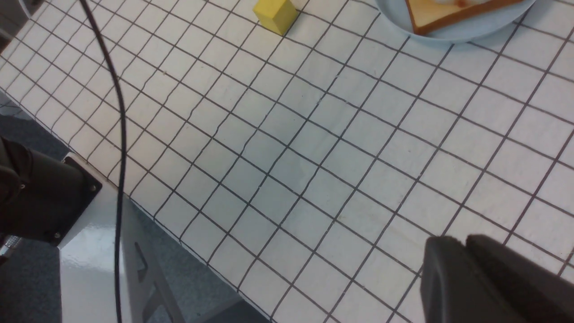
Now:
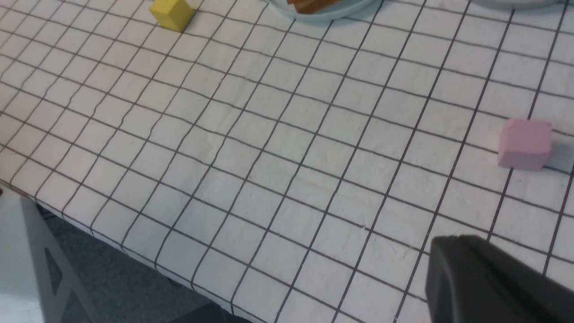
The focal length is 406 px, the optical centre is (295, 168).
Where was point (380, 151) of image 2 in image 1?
[489, 215]
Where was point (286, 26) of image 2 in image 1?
[398, 44]
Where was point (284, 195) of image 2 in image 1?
[374, 245]
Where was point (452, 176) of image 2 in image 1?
[568, 262]
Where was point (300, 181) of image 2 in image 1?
[393, 232]
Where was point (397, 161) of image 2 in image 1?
[507, 231]
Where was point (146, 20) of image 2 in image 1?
[247, 16]
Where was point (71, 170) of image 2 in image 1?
[165, 174]
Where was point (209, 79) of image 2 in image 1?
[307, 97]
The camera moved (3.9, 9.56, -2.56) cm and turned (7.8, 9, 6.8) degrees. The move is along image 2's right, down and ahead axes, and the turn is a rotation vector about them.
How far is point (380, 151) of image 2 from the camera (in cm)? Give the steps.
Same point in image 1: (489, 215)
Lens distortion: small
Corrected for the turn = (489, 215) rotated by (-7.8, -9, -6.8) degrees = (426, 249)
Shift in y = 249 - 151 = 98 px
Pixels from centre = 249 - 168 = 81 px
Depth = (focal length * move down - pixels from centre * move ahead) / shift = (406 * 9.56 - 81 * (-2.56)) / 98 = (3881.36 - (-207.36)) / 98 = 4088.72 / 98 = 41.7 cm
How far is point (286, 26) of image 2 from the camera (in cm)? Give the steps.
Same point in image 1: (398, 44)
Lens distortion: small
Corrected for the turn = (398, 44) rotated by (-7.8, -9, -6.8) degrees = (319, 98)
Shift in y = 98 - 26 = 72 px
Pixels from centre = 98 - 168 = -70 px
Depth = (focal length * move down - pixels from centre * move ahead) / shift = (406 * 9.56 - (-70) * (-2.56)) / 72 = (3881.36 - 179.2) / 72 = 3702.16 / 72 = 51.4 cm
